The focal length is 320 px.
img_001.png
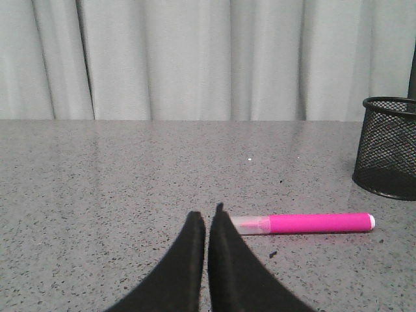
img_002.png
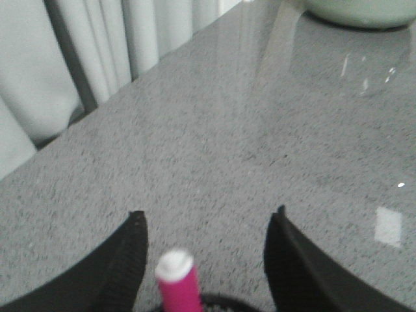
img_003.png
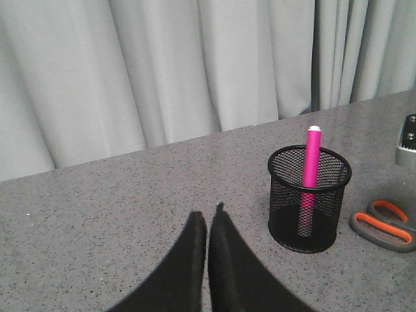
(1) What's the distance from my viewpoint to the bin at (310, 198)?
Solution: Approximately 13.0 in.
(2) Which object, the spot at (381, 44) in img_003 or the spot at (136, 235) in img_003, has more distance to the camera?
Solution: It would be the spot at (381, 44) in img_003.
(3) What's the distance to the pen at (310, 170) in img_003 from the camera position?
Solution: That's 14.2 in.
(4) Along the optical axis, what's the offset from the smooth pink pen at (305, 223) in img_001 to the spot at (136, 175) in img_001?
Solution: By about 4.3 in.
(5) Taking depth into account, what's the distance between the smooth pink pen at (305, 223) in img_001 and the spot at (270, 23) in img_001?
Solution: Straight line: 16.1 in.
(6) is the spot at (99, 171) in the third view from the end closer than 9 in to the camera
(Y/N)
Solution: N.
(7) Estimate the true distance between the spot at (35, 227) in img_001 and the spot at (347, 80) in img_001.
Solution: It's about 22.7 in.
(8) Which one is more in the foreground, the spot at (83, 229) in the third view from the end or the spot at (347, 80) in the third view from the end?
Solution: The spot at (83, 229) in the third view from the end sits closer.
